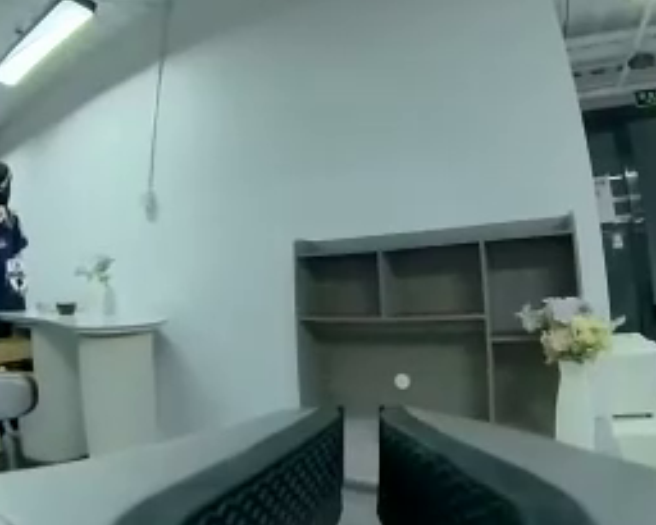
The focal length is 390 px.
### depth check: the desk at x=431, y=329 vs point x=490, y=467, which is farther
the desk at x=431, y=329

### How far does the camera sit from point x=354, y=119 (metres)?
1.33 meters

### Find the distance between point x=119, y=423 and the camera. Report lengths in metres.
1.40 meters

